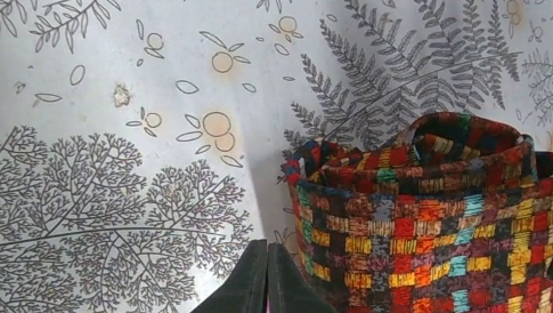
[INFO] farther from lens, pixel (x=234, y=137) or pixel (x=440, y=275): pixel (x=234, y=137)
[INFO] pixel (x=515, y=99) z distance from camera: 26.9 cm
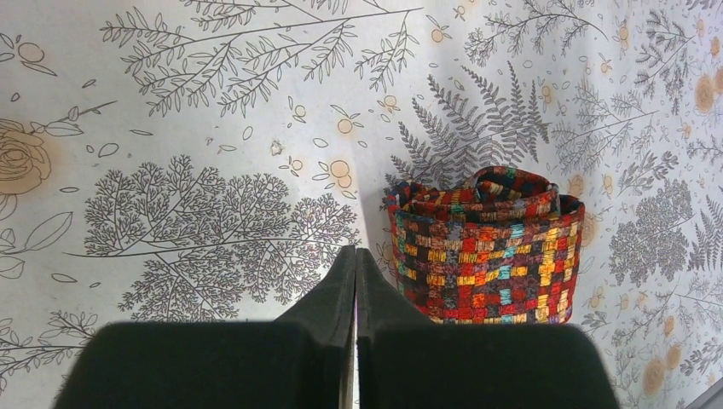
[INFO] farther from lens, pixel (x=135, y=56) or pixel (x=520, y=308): pixel (x=520, y=308)
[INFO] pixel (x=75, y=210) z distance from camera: 15.2 cm
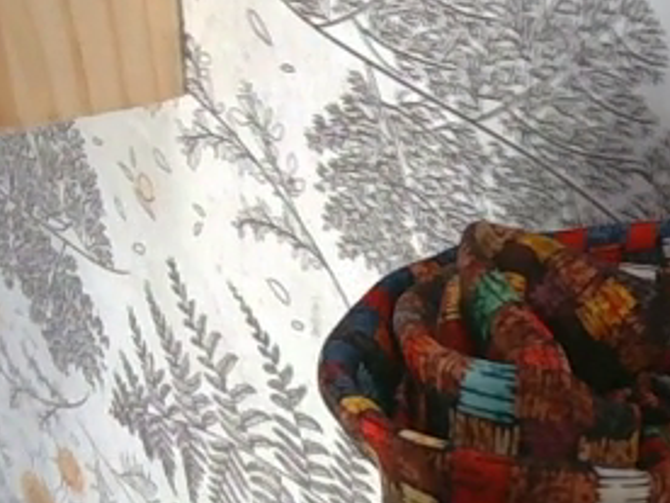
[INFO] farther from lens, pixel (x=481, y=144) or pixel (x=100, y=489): pixel (x=100, y=489)
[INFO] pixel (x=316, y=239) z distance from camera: 23.4 cm
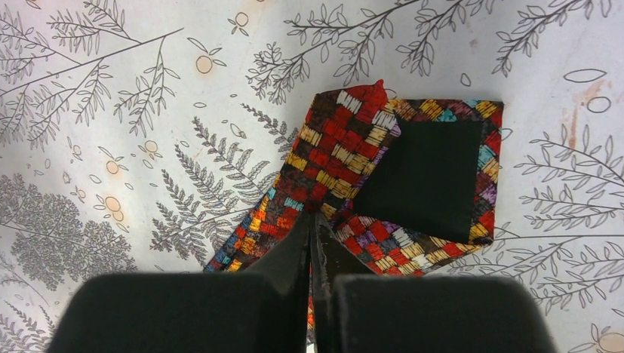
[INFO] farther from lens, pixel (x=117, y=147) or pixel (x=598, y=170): pixel (x=117, y=147)
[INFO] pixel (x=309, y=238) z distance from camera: 10.9 cm
